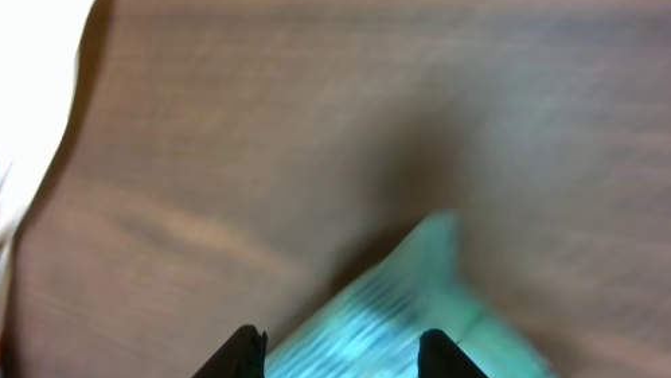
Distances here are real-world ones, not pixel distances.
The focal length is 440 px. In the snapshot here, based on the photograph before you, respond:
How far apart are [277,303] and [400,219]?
0.05m

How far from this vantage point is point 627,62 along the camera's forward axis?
0.13 meters

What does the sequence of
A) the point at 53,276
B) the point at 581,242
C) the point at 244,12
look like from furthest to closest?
the point at 53,276 > the point at 244,12 > the point at 581,242

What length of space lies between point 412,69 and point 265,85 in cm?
5.1

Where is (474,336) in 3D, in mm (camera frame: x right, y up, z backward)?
(44, -47, -137)

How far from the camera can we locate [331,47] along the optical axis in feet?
0.48

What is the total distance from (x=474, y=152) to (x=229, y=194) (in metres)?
0.09

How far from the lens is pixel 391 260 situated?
0.14 m

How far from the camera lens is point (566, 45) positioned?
131 millimetres

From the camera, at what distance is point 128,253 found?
167mm

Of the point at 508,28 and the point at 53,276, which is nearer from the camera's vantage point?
the point at 508,28

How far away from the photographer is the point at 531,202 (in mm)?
135

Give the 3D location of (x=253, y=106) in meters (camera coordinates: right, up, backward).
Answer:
(-0.028, 0.029, -0.154)

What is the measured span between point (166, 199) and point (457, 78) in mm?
112

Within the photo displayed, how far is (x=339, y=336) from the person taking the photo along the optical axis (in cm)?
14.3

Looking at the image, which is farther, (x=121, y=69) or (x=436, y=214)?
(x=121, y=69)

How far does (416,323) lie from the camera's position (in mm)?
139

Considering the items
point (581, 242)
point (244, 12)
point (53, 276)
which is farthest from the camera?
point (53, 276)

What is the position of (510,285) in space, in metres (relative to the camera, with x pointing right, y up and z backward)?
(0.056, -0.031, -0.137)

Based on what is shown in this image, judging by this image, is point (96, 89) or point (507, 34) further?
point (96, 89)

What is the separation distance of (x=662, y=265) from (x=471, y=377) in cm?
9.7

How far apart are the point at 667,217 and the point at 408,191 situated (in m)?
0.08

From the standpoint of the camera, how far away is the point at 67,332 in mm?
175
